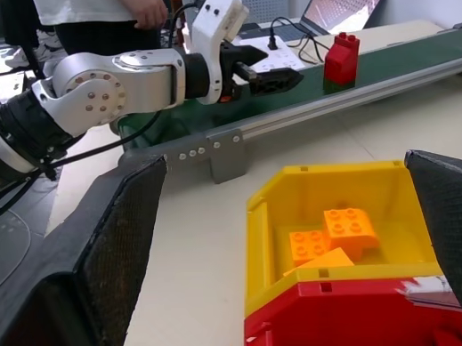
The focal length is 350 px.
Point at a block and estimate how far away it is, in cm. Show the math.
Location: (348, 229)
Opposite edges: (325, 237), (375, 233)
Span in pixels = sqrt((375 - 325)**2 + (237 - 233)**2) = 50 px
True span ~ 4.3 cm
Depth = focal length * true span / span in pixels = 350 * 4.3 / 50 = 30.1 cm
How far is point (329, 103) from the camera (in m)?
0.449
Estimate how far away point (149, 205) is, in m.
0.086
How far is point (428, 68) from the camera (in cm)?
51.5
